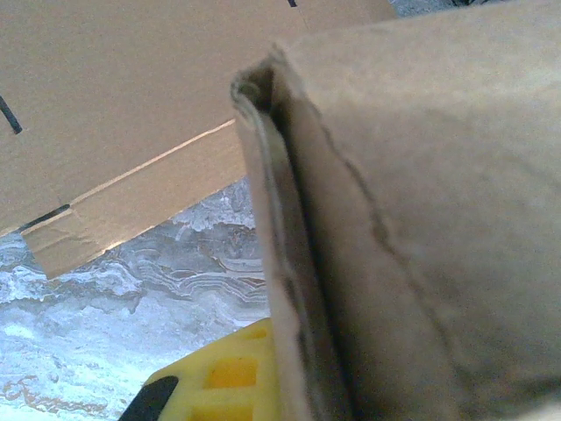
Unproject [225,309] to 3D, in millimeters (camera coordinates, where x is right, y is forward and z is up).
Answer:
(-43, 252, -72)

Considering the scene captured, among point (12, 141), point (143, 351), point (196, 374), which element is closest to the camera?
point (196, 374)

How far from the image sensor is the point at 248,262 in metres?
0.254

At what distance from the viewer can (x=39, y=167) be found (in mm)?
208

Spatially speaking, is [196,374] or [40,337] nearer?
[196,374]

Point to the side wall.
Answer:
[422,220]

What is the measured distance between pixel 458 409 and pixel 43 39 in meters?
0.267

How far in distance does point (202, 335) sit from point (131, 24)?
21.4cm

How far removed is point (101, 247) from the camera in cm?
22.3

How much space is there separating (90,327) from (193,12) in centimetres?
22.1

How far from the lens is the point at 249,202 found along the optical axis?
0.252m

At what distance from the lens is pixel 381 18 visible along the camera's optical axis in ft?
0.837

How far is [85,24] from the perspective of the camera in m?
0.211

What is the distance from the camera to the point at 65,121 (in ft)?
0.688

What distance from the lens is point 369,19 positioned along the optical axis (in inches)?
9.93

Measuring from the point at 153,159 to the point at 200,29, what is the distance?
0.092 metres

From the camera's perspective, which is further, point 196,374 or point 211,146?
point 211,146

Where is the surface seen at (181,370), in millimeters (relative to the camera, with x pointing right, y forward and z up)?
(-20, 65, -30)
